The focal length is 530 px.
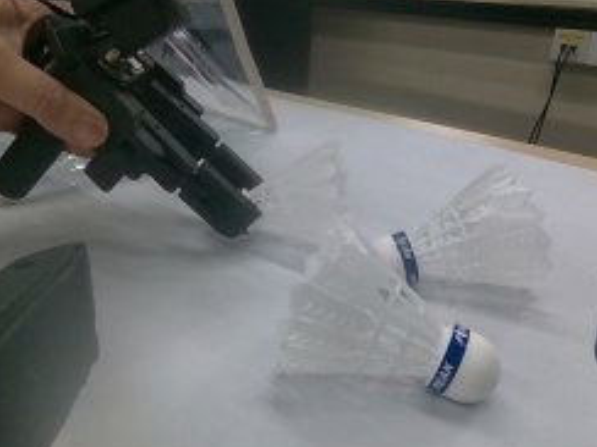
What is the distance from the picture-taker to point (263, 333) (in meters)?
0.231

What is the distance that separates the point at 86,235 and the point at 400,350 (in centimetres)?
20.4

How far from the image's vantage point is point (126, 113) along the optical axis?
24.5 cm

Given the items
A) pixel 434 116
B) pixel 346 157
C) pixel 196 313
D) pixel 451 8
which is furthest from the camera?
pixel 434 116

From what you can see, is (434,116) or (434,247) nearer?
(434,247)

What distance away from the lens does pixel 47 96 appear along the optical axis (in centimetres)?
23.2

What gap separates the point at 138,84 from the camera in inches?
11.32

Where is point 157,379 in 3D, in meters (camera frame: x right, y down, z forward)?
(-0.054, 0.060, 0.204)

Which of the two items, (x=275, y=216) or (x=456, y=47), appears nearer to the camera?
(x=275, y=216)

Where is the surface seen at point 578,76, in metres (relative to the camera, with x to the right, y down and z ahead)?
(0.672, -0.353, 1.273)

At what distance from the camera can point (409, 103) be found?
157.2 centimetres

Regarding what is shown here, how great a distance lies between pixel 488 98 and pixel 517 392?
1.356 m

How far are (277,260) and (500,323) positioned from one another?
0.378 ft

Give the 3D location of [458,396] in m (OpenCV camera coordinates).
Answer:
(0.057, 0.062, 0.190)

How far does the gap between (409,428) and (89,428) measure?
111 millimetres

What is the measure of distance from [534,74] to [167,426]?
4.548 ft

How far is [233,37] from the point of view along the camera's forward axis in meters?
0.417

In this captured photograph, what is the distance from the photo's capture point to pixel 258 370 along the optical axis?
0.210 m

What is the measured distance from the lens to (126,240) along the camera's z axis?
30.4 cm

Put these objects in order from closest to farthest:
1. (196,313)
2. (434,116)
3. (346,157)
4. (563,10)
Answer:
(196,313) → (346,157) → (563,10) → (434,116)

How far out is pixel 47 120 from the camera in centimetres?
23.5

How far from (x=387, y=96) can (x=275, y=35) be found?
1.376 ft

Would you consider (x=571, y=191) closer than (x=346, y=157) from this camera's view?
Yes
